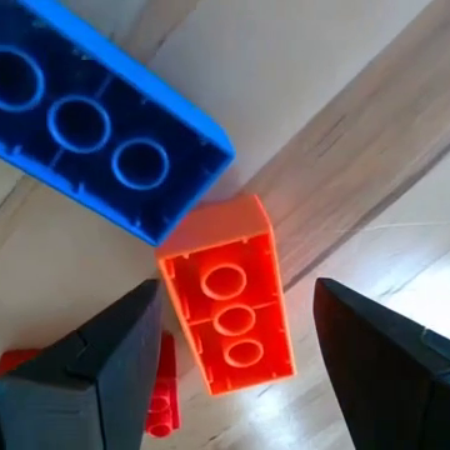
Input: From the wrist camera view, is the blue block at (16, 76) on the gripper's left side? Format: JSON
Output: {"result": true}
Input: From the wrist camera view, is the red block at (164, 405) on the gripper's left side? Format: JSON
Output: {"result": true}
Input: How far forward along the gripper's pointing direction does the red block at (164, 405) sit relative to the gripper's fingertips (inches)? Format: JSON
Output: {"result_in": 0.6}
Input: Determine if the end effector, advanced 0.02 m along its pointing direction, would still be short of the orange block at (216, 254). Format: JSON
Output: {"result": false}
